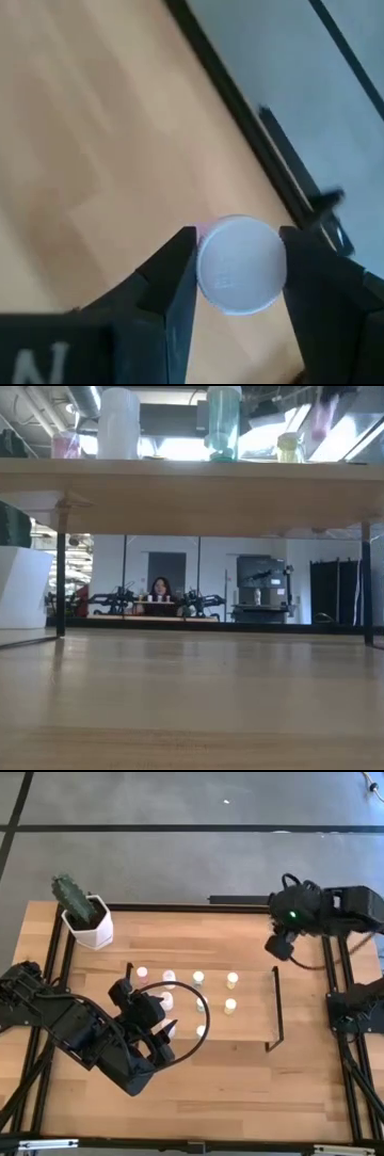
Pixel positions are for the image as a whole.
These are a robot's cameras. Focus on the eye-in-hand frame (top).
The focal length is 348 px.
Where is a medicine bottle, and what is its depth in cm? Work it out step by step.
Location: (242, 265)
Opposite edges: (240, 214), (242, 314)
Span in the image = √((242 − 240)² + (314 − 214)²) = 100 px
Actual span ≈ 2.7 cm
Depth = focal length × actual span / span in the image = 348 × 2.7 / 100 = 9.4 cm
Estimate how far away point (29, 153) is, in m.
0.38
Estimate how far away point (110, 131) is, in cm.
41.9
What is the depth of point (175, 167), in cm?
43.7
